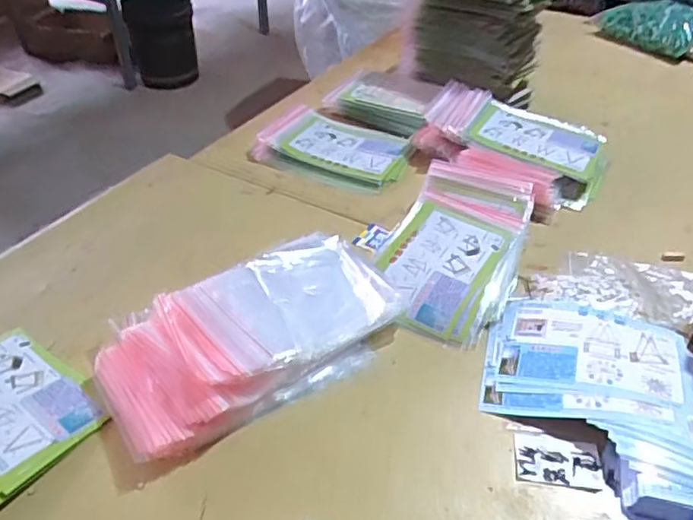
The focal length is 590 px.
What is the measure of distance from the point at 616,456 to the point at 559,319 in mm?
186

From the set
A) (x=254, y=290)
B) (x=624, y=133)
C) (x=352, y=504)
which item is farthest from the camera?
(x=624, y=133)

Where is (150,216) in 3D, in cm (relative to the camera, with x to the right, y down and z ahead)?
(-31.1, -7.0, 93.3)

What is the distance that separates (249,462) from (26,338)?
339mm

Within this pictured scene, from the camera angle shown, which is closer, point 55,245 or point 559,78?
point 55,245

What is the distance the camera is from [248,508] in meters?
0.560

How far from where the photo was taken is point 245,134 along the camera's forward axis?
1071 mm

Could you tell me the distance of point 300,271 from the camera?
770mm

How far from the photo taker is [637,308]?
731 mm

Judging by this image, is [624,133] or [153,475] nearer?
[153,475]

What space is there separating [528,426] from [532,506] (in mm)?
88

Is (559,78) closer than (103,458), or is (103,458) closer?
(103,458)

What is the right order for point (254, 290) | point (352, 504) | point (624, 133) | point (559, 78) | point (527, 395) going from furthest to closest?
point (559, 78) → point (624, 133) → point (254, 290) → point (527, 395) → point (352, 504)

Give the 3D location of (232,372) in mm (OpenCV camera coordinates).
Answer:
(-117, 115, 603)

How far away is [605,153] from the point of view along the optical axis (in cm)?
99.4

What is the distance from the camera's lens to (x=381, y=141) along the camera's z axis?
107.9 cm

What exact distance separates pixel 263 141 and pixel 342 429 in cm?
59.0

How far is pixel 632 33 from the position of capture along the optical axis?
1412mm

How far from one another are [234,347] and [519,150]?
0.606m

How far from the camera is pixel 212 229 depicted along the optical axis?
925 millimetres

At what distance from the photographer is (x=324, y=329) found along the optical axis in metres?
0.685

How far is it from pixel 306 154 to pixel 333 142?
61mm

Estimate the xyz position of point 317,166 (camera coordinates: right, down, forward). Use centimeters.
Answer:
(-5.1, -16.2, 101.5)
